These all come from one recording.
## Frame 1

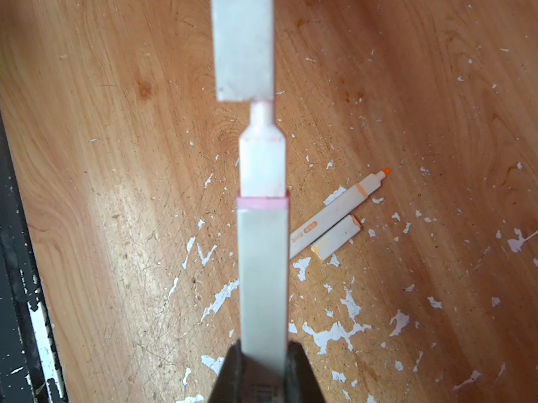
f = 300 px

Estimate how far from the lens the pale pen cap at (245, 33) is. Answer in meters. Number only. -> 0.062
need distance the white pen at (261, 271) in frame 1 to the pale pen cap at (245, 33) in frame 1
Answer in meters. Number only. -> 0.053
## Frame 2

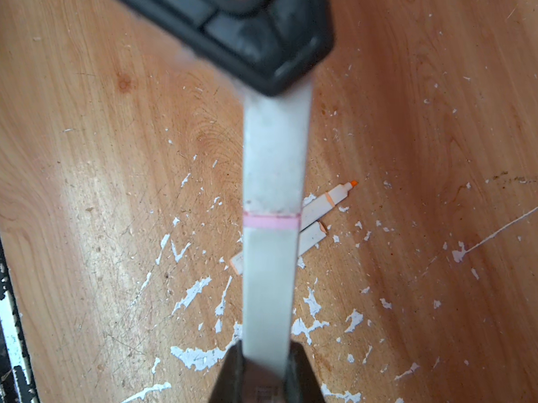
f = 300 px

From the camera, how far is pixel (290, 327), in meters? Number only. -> 0.084
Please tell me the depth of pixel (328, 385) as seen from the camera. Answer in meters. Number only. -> 0.247
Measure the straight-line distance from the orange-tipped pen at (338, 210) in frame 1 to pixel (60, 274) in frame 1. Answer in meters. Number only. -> 0.214
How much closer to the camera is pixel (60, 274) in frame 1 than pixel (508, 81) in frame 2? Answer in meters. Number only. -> 0.053
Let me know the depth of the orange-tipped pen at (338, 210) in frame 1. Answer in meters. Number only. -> 0.226
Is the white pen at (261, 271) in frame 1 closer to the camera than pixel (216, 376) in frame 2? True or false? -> true
